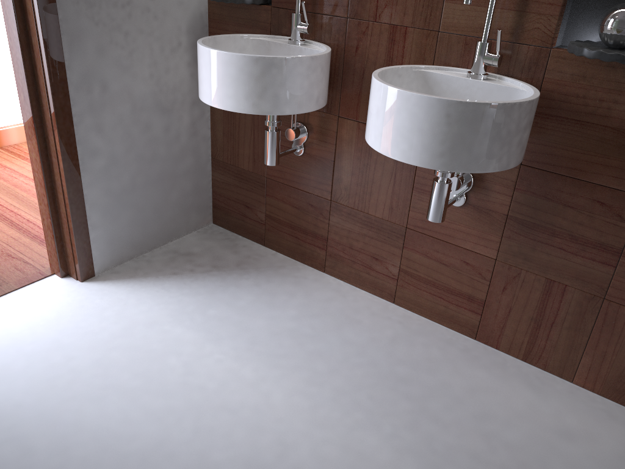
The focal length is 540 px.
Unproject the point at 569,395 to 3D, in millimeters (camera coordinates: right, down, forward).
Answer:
(776, 486, 1636)

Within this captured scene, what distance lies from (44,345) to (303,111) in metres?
1.07

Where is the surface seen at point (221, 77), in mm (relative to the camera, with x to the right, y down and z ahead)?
(-263, -453, 1561)

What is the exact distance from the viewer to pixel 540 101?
57.4 inches

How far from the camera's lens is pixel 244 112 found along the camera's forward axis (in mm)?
1581

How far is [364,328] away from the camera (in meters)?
1.86

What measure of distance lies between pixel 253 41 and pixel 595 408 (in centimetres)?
159

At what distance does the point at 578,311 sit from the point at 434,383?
1.54ft

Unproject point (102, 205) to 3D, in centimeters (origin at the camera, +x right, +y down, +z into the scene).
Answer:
(-76, -10, 196)

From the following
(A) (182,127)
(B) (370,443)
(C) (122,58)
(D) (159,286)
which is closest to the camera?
(B) (370,443)

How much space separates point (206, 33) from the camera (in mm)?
2086

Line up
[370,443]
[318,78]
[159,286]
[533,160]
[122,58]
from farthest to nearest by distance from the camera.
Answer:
[159,286]
[122,58]
[318,78]
[533,160]
[370,443]

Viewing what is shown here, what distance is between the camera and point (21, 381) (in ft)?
5.04

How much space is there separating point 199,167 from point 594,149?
4.92 feet

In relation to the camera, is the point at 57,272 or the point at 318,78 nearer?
the point at 318,78

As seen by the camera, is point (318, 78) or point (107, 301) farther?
point (107, 301)

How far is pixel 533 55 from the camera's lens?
1429mm

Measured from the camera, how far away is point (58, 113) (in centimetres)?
171

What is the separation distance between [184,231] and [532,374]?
58.0 inches

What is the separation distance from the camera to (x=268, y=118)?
1818mm

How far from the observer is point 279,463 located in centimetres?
135

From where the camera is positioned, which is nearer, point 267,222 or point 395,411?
point 395,411

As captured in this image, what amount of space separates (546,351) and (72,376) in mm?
1437
